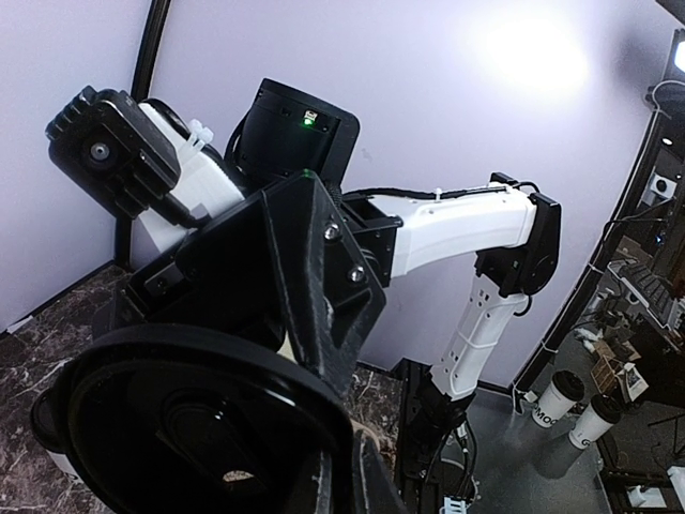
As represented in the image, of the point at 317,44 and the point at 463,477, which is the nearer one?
the point at 463,477

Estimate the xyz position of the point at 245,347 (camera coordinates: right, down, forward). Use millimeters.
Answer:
(-19, 19, 77)

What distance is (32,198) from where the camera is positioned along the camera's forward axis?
492 millimetres

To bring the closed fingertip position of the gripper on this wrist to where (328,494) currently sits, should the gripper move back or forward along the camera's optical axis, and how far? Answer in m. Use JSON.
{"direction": "back", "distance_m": 0.026}

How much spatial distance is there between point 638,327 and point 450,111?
12.080 feet

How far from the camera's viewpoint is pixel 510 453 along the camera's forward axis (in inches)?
23.32

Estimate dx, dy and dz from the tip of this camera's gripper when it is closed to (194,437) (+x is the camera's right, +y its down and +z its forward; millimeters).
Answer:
(-45, 0, 4)

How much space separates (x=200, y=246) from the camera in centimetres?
15.0

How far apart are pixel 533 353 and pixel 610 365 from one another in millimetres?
2696

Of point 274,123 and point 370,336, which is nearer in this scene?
point 274,123

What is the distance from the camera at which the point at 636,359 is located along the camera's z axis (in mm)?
2492

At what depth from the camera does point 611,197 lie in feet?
1.910

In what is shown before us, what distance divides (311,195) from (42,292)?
732 mm

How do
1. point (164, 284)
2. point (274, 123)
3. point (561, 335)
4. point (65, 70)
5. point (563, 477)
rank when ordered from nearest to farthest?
1. point (164, 284)
2. point (274, 123)
3. point (65, 70)
4. point (563, 477)
5. point (561, 335)

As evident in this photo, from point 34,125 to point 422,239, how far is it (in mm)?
624

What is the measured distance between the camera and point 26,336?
1.583 ft

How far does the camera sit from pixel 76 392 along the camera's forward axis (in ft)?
0.245

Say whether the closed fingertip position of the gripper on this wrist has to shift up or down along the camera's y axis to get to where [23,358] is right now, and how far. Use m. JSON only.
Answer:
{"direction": "down", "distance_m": 0.113}

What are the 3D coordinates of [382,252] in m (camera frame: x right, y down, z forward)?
(0.036, -0.005, 0.270)

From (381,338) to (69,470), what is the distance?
64.7 centimetres

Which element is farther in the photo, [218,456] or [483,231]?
[483,231]

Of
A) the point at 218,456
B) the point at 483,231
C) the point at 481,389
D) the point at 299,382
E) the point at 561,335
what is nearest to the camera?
the point at 299,382

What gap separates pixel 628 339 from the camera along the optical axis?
273.7 cm

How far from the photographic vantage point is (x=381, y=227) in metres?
0.261

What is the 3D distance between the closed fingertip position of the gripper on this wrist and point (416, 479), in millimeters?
523

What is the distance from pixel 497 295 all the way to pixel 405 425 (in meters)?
0.333

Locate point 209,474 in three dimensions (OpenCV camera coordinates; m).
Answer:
(-0.042, 0.073, 0.105)
